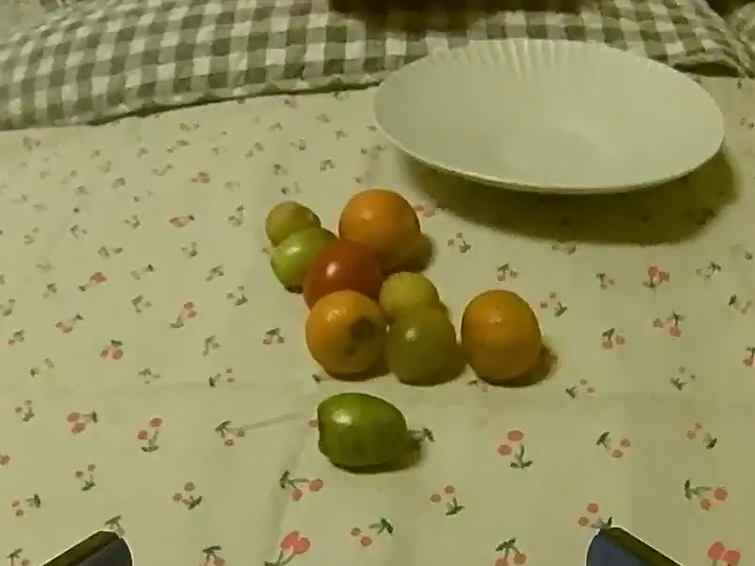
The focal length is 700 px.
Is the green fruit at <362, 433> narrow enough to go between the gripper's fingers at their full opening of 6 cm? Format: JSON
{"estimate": true}
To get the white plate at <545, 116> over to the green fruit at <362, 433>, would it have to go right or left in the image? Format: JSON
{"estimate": "left"}
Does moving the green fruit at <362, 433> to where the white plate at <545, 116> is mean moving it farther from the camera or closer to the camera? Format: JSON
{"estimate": "farther"}
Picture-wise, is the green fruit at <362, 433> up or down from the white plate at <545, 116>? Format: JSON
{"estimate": "down"}
